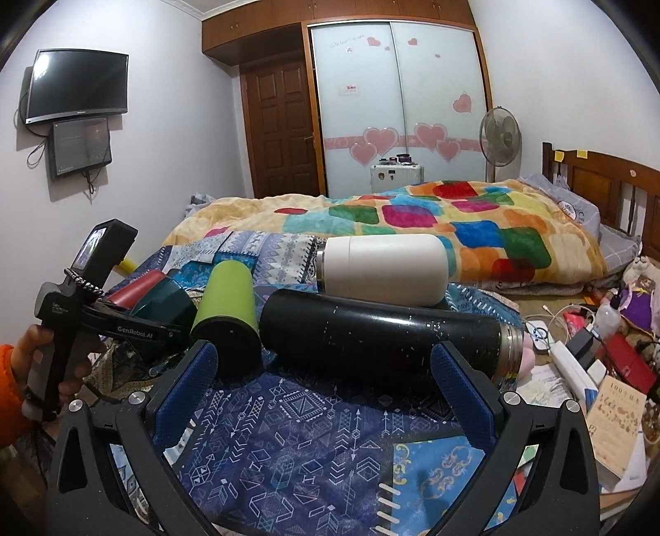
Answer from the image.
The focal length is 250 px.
1. Depth reading at the long black steel flask located at (379, 334) (mm)?
168 mm.
2. Given point (281, 323) and point (408, 218), return the one closer to the camera.
Point (281, 323).
3. Compute the norm of the vector from the long black steel flask located at (379, 334) to point (167, 270). [mm]
708 mm.
4. How far back from point (304, 318) is point (468, 170) along the optical axis (mm)?
1599 mm.
5. Which is farther away in this picture, point (167, 270) or point (520, 387)?
Point (167, 270).
